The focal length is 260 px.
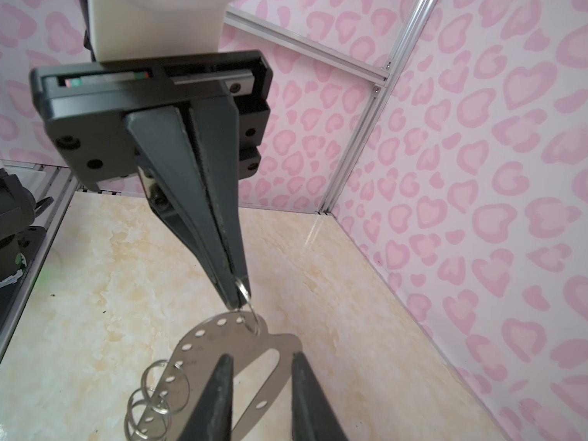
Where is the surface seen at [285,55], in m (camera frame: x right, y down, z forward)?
(-0.025, -0.373, 0.631)

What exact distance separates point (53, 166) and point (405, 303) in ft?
2.94

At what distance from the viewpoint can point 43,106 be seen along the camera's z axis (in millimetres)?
82

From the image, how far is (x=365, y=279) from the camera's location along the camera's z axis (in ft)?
2.20

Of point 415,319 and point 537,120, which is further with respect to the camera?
point 415,319

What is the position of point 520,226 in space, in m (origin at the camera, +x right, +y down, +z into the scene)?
(0.393, 0.009, 0.512)

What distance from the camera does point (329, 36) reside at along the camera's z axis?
646 millimetres

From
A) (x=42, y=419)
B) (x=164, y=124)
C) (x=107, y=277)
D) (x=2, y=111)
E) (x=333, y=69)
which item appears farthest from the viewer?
(x=333, y=69)

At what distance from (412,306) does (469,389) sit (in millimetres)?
171

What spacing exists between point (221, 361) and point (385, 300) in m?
0.61

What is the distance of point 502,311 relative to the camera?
0.52m

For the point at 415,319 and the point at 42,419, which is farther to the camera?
the point at 415,319

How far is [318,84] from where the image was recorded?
0.70 metres

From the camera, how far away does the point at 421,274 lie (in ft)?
2.14

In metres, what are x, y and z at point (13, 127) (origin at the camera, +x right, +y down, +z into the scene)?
(-0.598, -0.186, 0.481)

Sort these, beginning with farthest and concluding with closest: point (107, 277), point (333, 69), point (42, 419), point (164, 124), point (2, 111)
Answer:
point (333, 69) > point (2, 111) > point (107, 277) > point (42, 419) > point (164, 124)

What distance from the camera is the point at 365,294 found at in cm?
62.6

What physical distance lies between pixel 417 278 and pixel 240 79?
0.65m

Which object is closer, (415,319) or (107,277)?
(107,277)

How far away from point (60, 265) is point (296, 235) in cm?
50.6

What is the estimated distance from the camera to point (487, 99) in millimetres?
569

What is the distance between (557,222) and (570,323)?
0.15 m

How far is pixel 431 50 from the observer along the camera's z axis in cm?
67.4
